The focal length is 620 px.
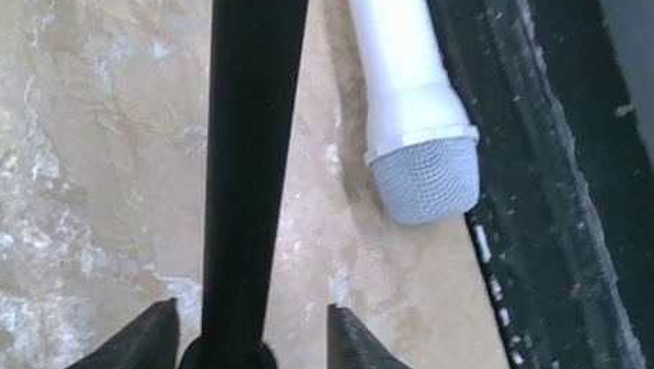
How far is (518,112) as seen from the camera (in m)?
0.323

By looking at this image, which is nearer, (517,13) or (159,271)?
(159,271)

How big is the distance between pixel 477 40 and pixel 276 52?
25.9 cm

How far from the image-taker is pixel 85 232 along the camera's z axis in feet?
0.818

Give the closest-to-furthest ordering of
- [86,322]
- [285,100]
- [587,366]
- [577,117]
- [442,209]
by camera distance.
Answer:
[285,100]
[86,322]
[442,209]
[587,366]
[577,117]

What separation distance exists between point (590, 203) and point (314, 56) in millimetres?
159

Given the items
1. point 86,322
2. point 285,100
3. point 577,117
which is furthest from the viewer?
point 577,117

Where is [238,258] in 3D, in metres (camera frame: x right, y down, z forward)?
(-0.015, 0.012, 0.100)

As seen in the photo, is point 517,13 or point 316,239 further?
point 517,13

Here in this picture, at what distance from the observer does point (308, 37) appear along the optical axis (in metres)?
0.299

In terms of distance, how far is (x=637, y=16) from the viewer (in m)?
0.355

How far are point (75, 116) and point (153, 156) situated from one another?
0.121 feet

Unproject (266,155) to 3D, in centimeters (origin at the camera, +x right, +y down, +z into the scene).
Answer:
(-0.9, -0.4, 9.5)

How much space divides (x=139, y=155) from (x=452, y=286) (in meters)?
0.158

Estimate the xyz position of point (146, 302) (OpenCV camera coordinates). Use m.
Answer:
(-0.076, 0.050, 0.251)

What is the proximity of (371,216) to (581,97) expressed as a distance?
134 millimetres

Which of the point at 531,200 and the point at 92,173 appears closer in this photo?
the point at 92,173

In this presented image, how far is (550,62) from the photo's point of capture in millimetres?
331

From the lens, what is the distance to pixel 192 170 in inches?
10.58

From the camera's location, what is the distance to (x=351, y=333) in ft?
0.389

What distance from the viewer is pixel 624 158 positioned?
0.334m

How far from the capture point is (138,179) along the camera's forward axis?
0.855 feet

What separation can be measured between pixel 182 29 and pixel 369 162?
0.105 metres
